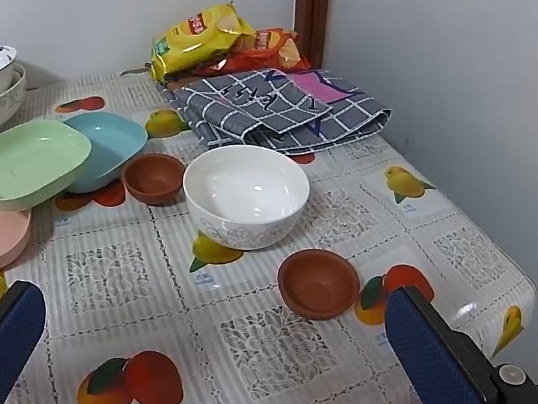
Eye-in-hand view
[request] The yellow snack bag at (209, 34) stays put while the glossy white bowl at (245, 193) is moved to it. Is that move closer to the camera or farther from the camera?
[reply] farther
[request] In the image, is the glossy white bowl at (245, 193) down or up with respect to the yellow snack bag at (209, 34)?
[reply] down
